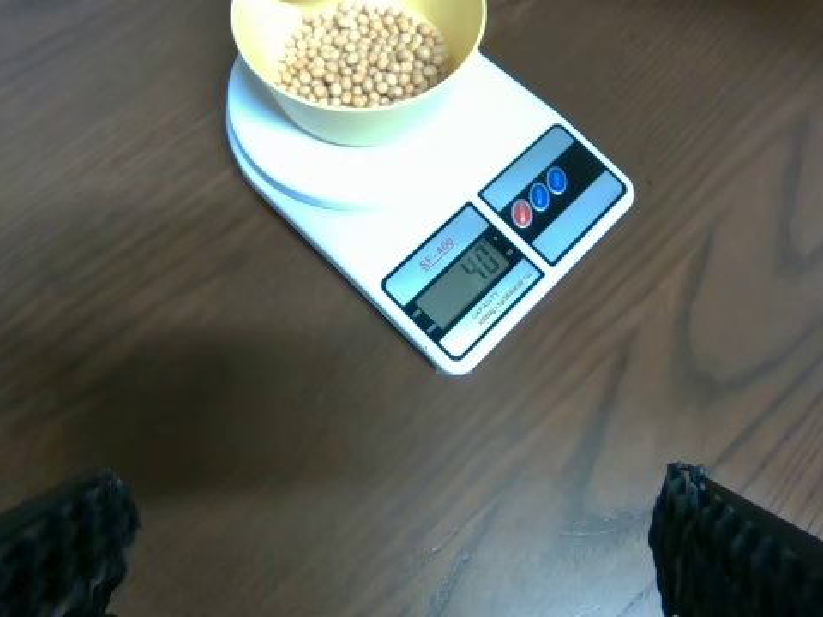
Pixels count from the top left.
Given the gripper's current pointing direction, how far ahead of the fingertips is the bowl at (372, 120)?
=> Around 0.191 m forward.
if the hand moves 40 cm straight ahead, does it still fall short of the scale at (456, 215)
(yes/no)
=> No
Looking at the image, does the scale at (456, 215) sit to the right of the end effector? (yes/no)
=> Yes
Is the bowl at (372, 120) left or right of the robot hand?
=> Left, judging by the image.
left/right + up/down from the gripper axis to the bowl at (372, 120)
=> It's 0.011 m left and 0.038 m up.
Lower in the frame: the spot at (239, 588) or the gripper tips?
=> In the frame, the spot at (239, 588) appears lower than the gripper tips.
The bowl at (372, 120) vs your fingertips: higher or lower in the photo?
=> The bowl at (372, 120) is higher in the photo.
